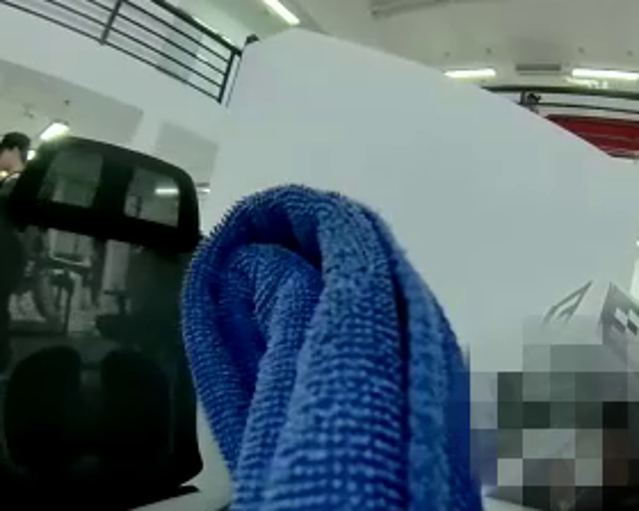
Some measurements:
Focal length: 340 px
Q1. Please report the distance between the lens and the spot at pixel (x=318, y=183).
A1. Roughly 2.80 m

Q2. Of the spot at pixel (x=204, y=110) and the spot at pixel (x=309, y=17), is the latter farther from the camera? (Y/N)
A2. Y

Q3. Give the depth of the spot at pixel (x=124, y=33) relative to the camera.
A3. Roughly 2.97 m

